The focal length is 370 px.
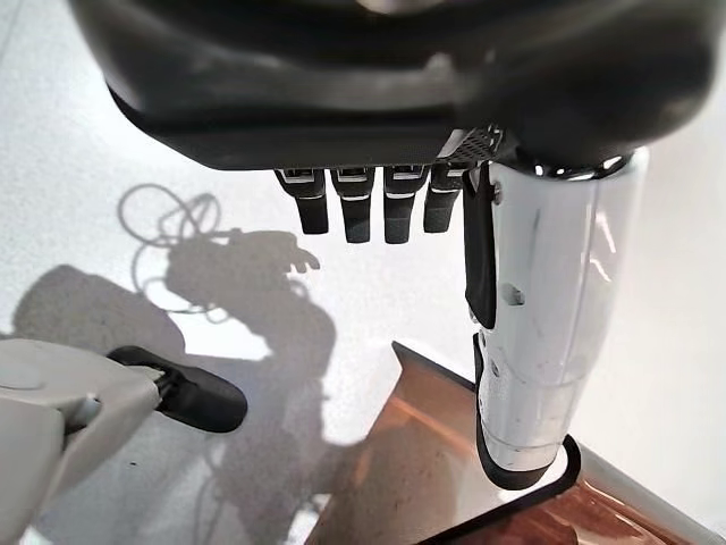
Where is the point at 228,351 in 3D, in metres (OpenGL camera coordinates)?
(-0.196, -0.112, -0.495)

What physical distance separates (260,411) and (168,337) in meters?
0.155

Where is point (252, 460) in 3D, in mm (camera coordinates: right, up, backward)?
(-162, -256, -490)

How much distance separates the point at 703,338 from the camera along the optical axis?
997mm

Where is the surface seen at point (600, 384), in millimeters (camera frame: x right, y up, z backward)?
(501, -255, -808)

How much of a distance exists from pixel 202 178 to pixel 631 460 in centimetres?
103.0

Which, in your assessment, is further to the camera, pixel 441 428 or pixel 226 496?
pixel 441 428

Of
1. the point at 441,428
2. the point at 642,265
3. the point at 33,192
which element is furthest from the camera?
the point at 642,265

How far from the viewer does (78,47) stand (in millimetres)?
468

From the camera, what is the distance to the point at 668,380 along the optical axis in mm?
909

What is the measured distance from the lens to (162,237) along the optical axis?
1.574 ft

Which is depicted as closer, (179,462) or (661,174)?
(179,462)

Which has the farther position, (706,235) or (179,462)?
(706,235)

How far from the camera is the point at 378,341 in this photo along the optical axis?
0.592 m

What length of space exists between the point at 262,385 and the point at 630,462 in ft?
2.727

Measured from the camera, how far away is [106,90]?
0.475m

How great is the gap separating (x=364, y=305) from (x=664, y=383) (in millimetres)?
825

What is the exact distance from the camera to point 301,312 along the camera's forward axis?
54.4 cm

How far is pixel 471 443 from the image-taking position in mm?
641

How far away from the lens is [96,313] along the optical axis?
0.439 meters

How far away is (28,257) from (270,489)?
41.2 cm

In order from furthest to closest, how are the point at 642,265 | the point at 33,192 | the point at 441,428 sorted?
1. the point at 642,265
2. the point at 441,428
3. the point at 33,192

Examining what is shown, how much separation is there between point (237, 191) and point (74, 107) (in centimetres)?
21.4
